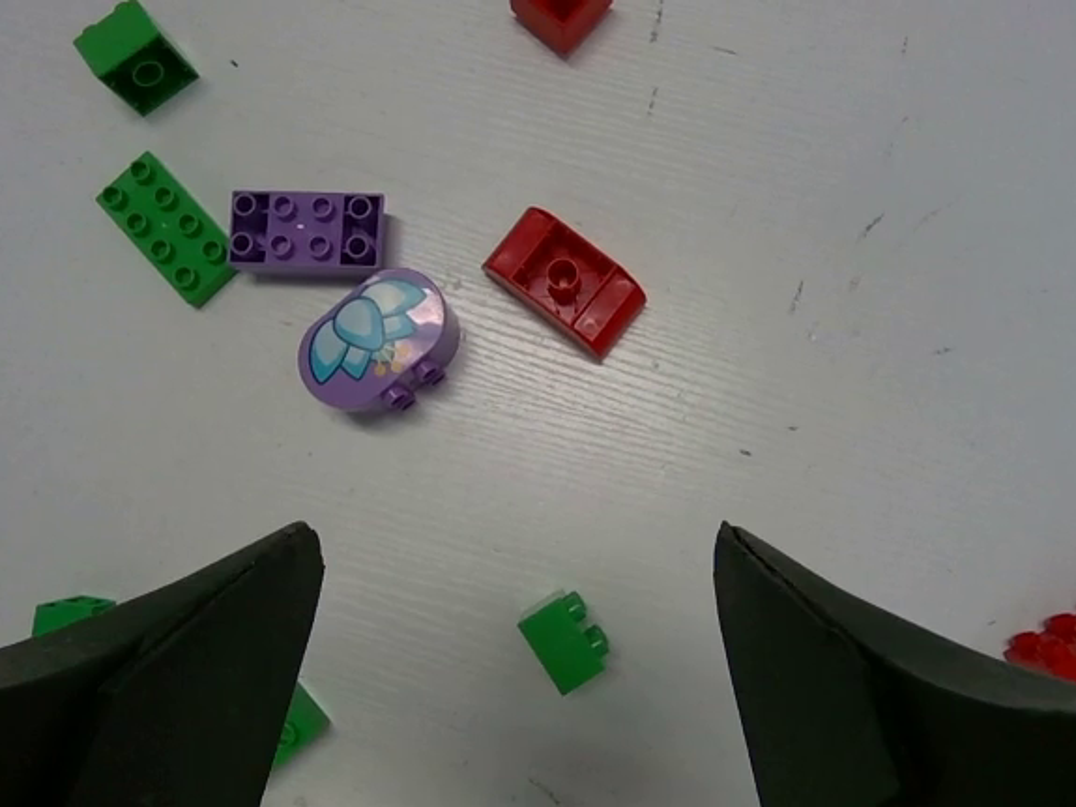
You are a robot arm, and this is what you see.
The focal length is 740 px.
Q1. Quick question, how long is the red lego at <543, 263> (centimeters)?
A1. around 6.0cm

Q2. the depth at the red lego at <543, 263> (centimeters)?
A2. around 29.5cm

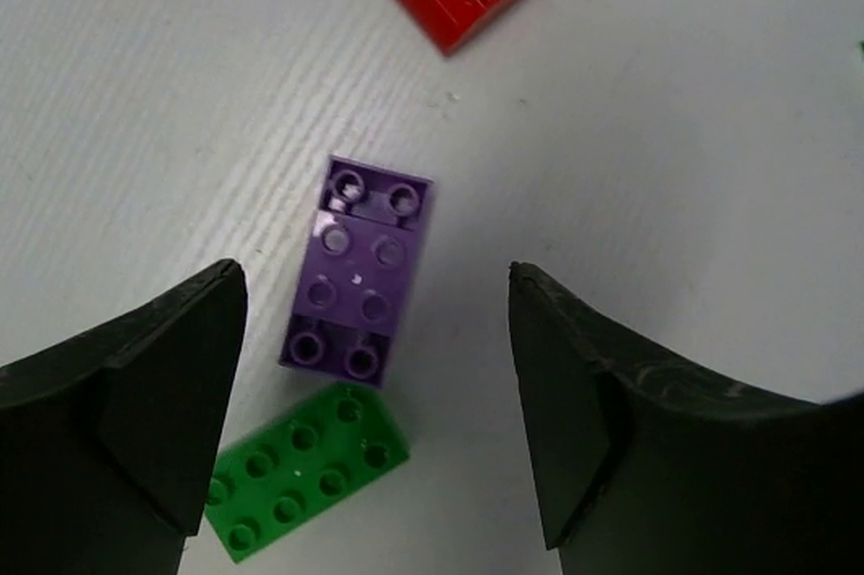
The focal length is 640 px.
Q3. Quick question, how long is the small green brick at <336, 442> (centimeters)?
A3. around 6.4cm

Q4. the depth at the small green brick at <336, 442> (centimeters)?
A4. around 19.4cm

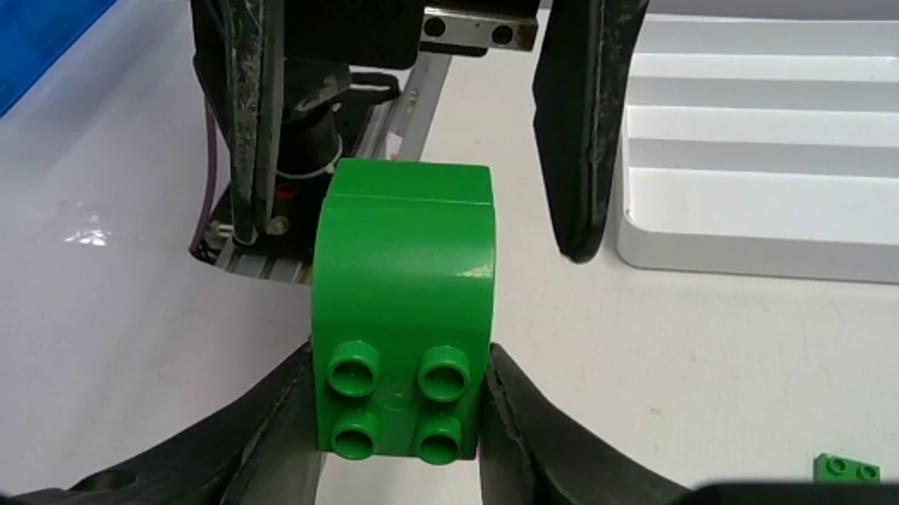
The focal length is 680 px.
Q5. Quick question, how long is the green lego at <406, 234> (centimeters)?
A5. around 5.8cm

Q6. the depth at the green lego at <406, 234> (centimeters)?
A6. around 11.8cm

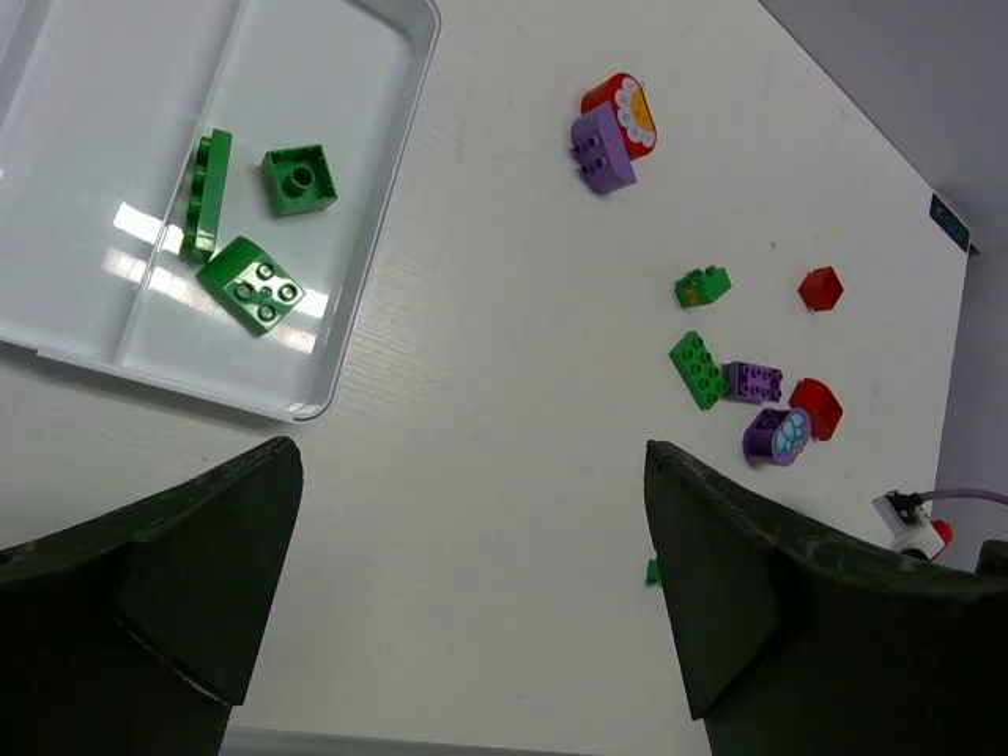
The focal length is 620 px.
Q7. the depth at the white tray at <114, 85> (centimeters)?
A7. around 31.8cm

